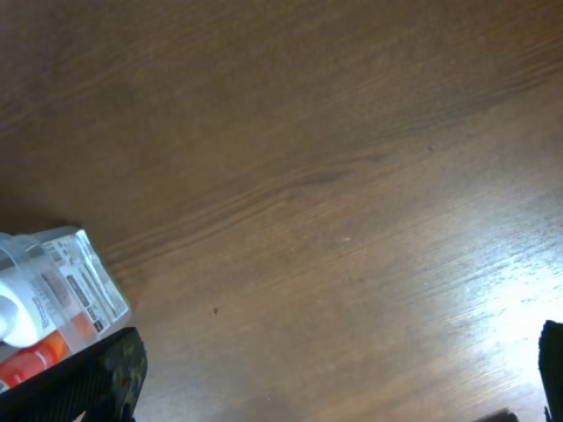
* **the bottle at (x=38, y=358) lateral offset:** 23 cm left
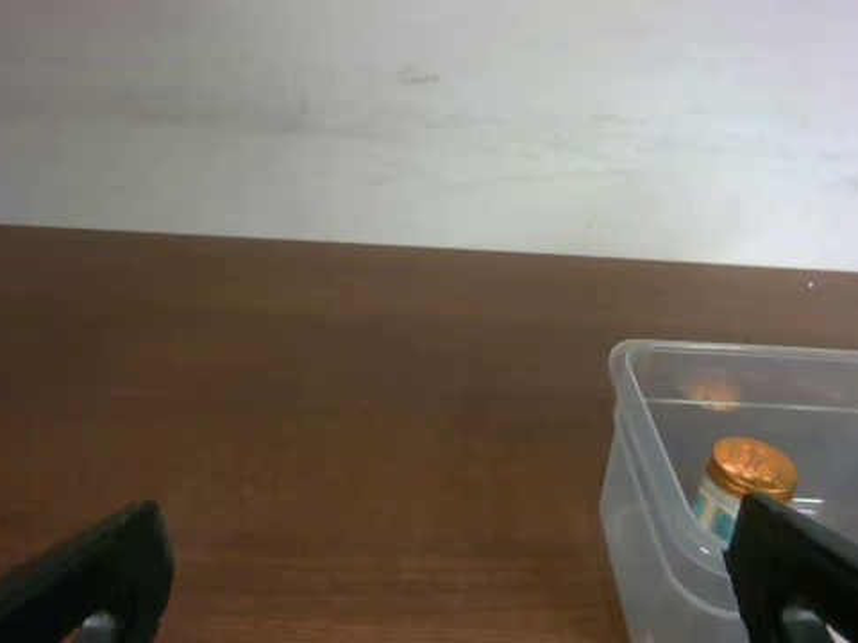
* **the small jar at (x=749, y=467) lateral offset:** 15 cm right
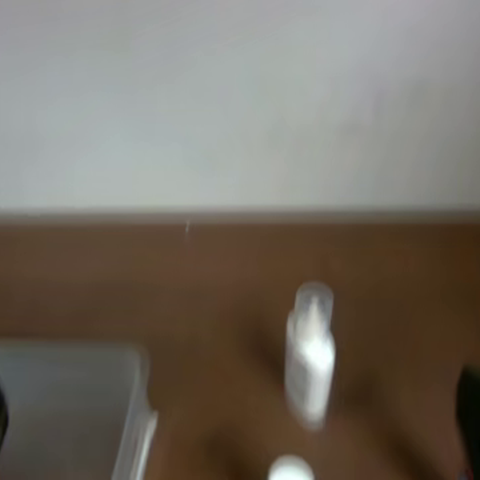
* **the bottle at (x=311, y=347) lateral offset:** 8 cm right
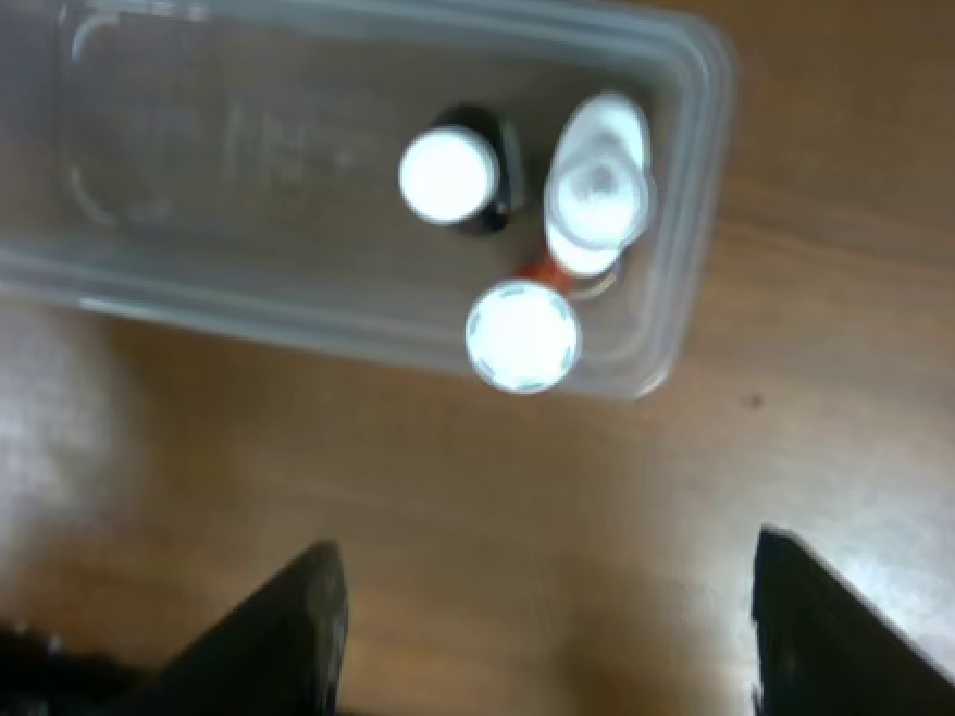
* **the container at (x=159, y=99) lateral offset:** 18 cm left
